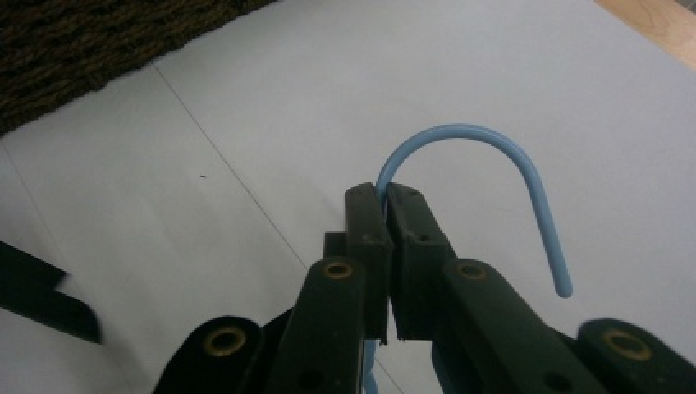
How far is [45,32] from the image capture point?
6.96 inches

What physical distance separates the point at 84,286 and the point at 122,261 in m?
0.019

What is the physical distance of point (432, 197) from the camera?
0.201m

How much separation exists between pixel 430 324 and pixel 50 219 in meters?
0.201

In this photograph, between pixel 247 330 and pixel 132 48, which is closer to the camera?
pixel 247 330

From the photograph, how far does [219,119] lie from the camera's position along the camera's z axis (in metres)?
0.212

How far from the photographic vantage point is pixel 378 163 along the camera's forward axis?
0.208m

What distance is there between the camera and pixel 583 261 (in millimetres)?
192

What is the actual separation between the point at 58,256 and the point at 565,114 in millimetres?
302

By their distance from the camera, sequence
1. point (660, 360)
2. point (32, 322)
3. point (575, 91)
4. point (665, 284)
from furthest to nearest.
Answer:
1. point (575, 91)
2. point (665, 284)
3. point (32, 322)
4. point (660, 360)

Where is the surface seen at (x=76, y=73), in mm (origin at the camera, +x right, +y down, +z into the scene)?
(-151, -69, 197)

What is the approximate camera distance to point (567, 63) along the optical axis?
24.9cm

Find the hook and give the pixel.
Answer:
[501, 143]

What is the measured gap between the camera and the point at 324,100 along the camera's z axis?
222mm

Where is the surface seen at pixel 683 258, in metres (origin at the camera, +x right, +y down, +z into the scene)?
(0.187, 0.035, 0.197)

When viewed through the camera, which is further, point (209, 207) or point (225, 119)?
point (225, 119)

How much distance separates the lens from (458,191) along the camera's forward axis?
20.4 cm
